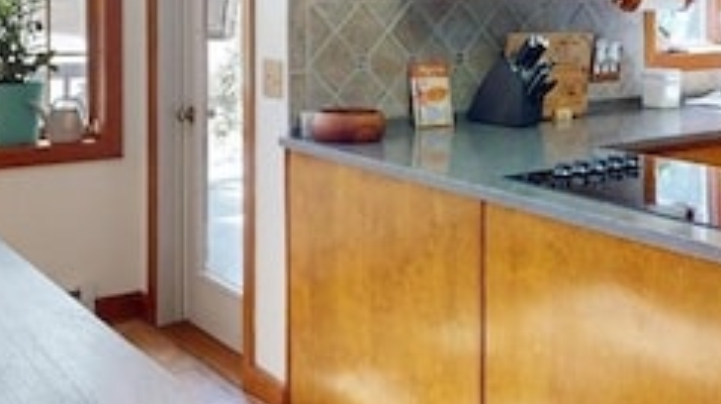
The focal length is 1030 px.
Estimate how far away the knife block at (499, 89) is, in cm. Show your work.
Endpoints: (467, 110), (541, 110)
Real span ≈ 25.8 cm
Apparent span = 541 - 467 = 74 px
Distance from the camera = focal length × real span / apparent span = 1030 × 25.8 / 74 = 359.1 cm
